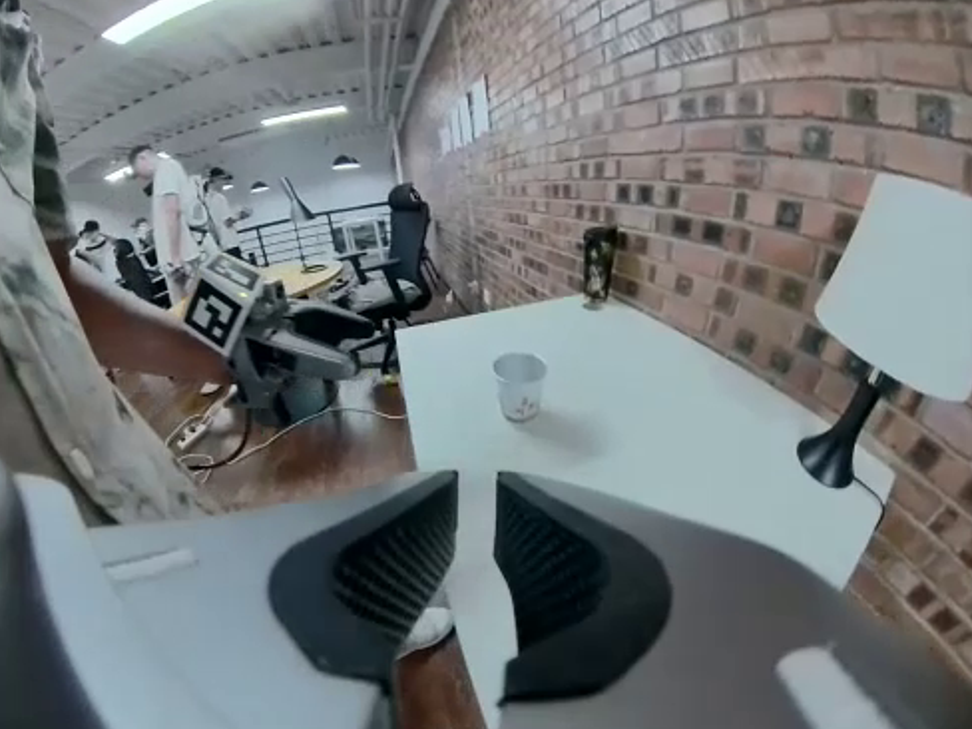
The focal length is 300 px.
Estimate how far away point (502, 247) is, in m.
1.55
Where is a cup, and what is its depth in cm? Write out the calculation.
Location: (522, 387)
Opposite edges: (519, 353), (519, 423)
Apparent size = 423 − 353 = 70 px
Physical size ≈ 10.0 cm
Depth = focal length × physical size / apparent size = 300 × 10.0 / 70 = 42.9 cm
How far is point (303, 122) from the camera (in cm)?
353.3
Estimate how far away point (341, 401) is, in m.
1.71
